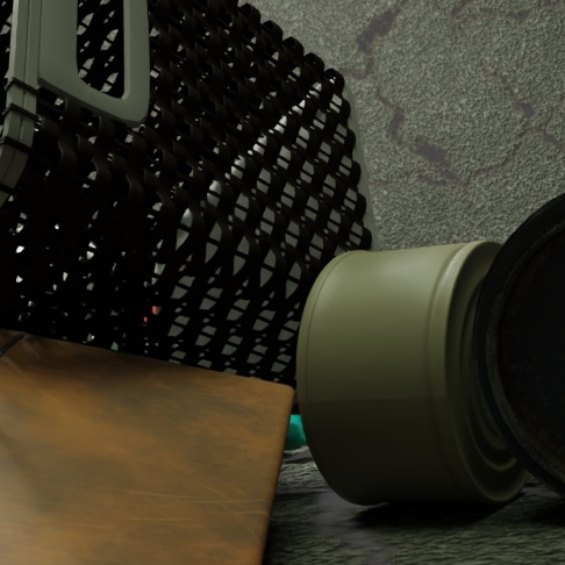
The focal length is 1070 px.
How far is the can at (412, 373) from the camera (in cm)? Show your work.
Edges: (417, 247), (417, 502)
True size ≈ 12.3 cm
Apparent size = 502 - 247 = 255 px
Distance from the camera = focal length · true size / apparent size = 1070 · 12.3 / 255 = 51.6 cm
